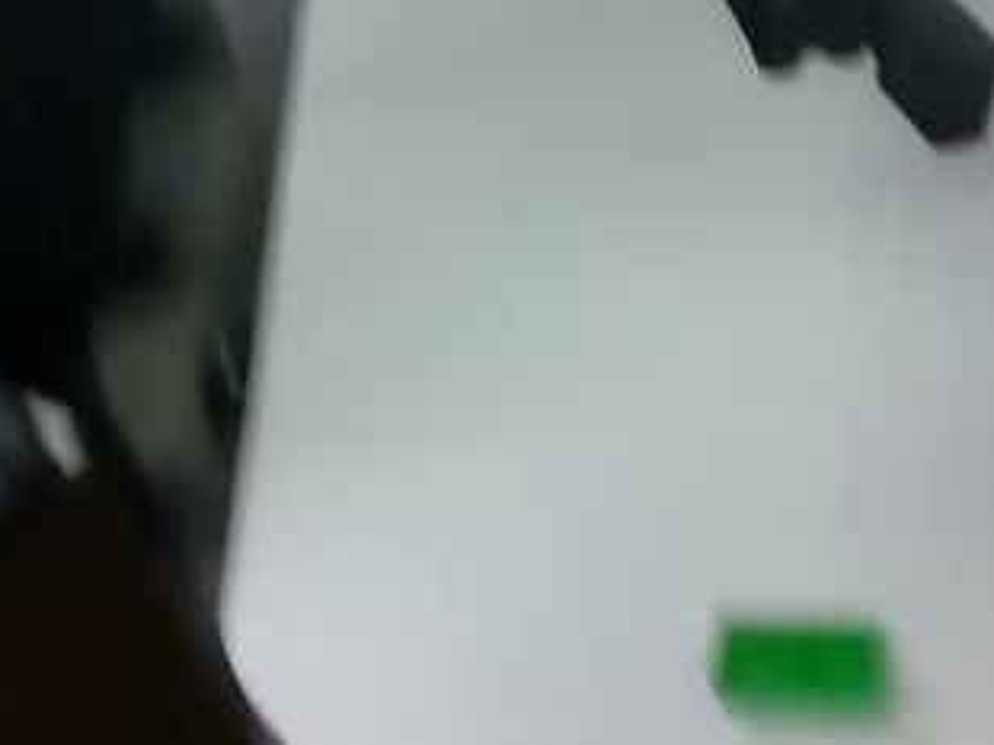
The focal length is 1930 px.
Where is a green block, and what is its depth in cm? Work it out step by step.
Pixel: (807, 666)
Edges: (710, 667), (892, 672)
Size in the image = sqrt((892 - 710)^2 + (672 - 667)^2) = 182 px
Real size: about 3.4 cm
Distance from the camera = focal length * real size / size in the image = 1930 * 3.4 / 182 = 36.1 cm
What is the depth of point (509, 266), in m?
0.510
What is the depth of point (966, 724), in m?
0.357
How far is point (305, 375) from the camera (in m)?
0.500
